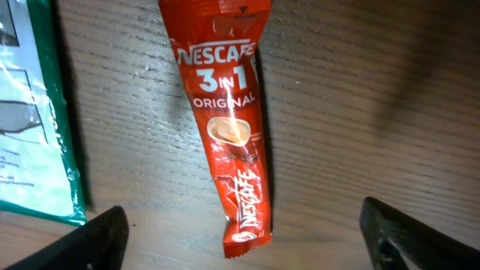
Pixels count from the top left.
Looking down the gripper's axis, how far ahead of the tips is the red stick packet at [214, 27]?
1.0 cm
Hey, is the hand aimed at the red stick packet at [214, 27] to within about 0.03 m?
no
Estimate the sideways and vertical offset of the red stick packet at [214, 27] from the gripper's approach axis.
0.7 cm left / 7.0 cm up
